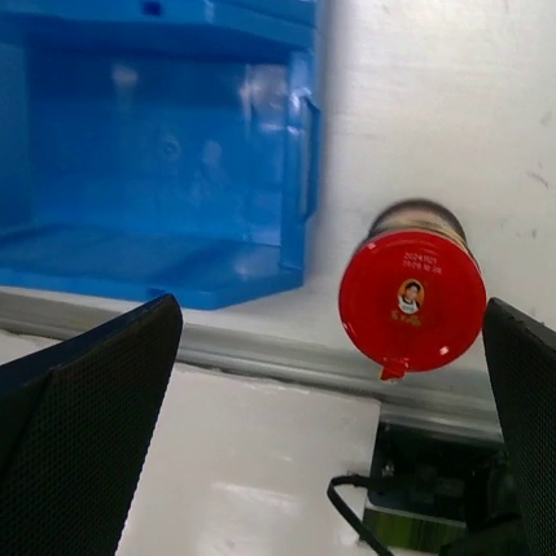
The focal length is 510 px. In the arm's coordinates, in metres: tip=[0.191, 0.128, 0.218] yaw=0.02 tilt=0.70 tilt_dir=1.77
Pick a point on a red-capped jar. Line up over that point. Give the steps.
Red-capped jar: pixel (412, 296)
Spot straight below the gripper: (363, 256)
Error right in the image ≈ 0.023 m
Error up in the image ≈ -0.016 m
Image right, in the arm's axes = (cos(yaw), sin(yaw)) = (cos(0.02), sin(0.02)) = (1.000, 0.020)
Image up, in the arm's axes = (-sin(yaw), cos(yaw)) = (-0.020, 1.000)
Move = error right × image right + error up × image up = 0.023 × (1.000, 0.020) + (-0.016) × (-0.020, 1.000) = (0.023, -0.016) m
Goal = tip + move = (0.191, 0.128) + (0.023, -0.016) = (0.214, 0.112) m
Length of the move = √(0.023² + (-0.016)²) = 0.028 m
Lined up to begin with (within 0.02 m)? 0.028 ≥ 0.02, so no
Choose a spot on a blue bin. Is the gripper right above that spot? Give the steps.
Blue bin: pixel (127, 138)
Spot straight below the gripper: (363, 256)
Error right in the image ≈ -0.188 m
Error up in the image ≈ 0.053 m
Image right, in the arm's axes = (cos(yaw), sin(yaw)) = (cos(0.02), sin(0.02)) = (1.000, 0.020)
Image up, in the arm's axes = (-sin(yaw), cos(yaw)) = (-0.020, 1.000)
Move = error right × image right + error up × image up = -0.188 × (1.000, 0.020) + 0.053 × (-0.020, 1.000) = (-0.189, 0.049) m
Goal = tip + move = (0.191, 0.128) + (-0.189, 0.049) = (0.002, 0.177) m
Length of the move = √((-0.189)² + 0.049²) = 0.195 m
Lined up (within 0.02 m)? 0.195 ≥ 0.02, so no
